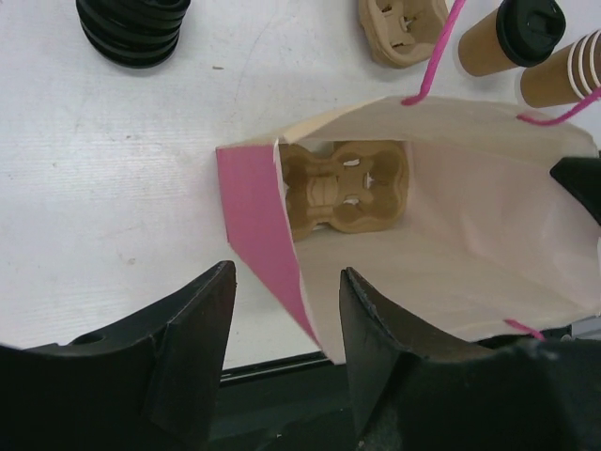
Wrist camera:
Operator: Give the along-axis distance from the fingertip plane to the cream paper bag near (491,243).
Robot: Approximately 11.1 cm.
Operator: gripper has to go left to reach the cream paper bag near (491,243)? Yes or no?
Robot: No.
